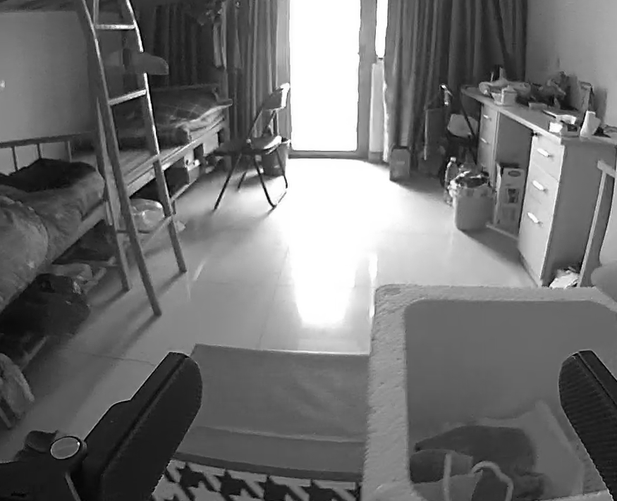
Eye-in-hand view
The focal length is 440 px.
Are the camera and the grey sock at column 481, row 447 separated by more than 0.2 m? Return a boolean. true
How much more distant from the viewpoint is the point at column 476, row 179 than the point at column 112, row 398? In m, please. 1.05 m
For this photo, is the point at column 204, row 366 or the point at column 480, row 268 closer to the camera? the point at column 204, row 366
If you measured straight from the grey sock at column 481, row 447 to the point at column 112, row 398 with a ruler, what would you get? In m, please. 1.41 m
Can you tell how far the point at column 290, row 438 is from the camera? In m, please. 0.36 m
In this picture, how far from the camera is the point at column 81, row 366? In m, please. 1.47 m
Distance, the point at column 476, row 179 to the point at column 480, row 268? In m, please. 0.61 m
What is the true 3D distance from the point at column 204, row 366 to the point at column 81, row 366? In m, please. 1.32 m
